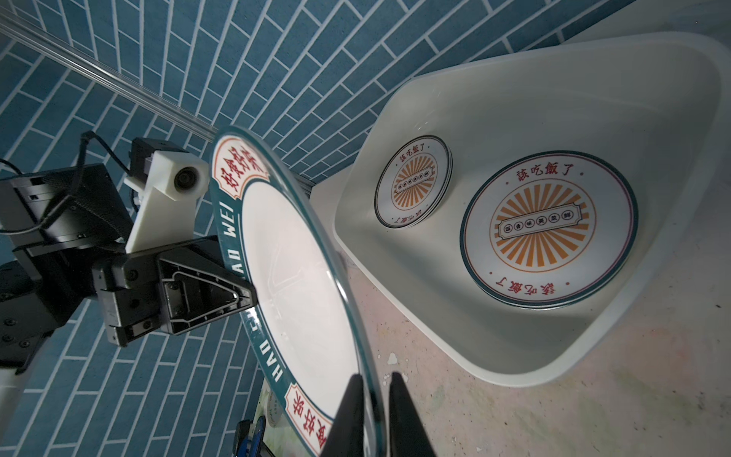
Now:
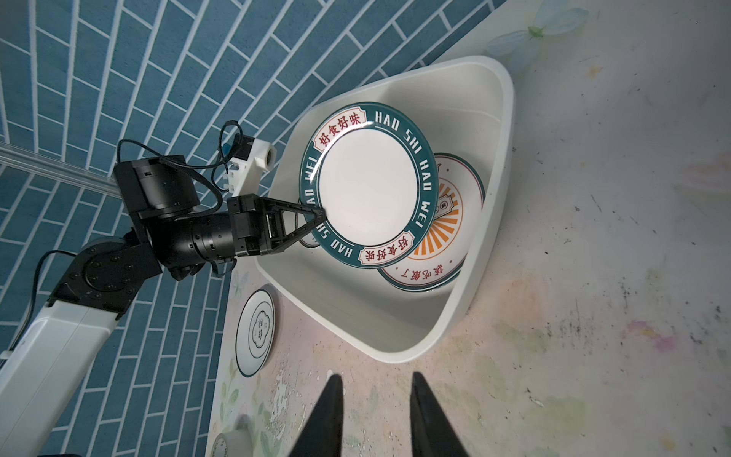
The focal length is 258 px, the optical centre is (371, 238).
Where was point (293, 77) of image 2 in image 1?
[403, 41]
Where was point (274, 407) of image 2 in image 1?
hidden
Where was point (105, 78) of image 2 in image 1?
[226, 30]
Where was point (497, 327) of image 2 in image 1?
[617, 374]
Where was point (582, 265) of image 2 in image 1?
out of view
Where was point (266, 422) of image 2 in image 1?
hidden
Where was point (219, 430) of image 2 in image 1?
hidden
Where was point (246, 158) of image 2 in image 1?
moved
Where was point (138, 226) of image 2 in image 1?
moved
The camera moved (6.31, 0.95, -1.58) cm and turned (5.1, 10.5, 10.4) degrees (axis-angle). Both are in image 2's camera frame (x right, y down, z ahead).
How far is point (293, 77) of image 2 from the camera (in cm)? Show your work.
Match in image 1: (403, 41)
Lens distortion: small, but non-square pixels can throw off triangulation
Depth by eye ≈ 48.1 cm
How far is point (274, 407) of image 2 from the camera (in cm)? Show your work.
Match in image 1: hidden, so can't triangulate
Depth by eye ≈ 50.4 cm
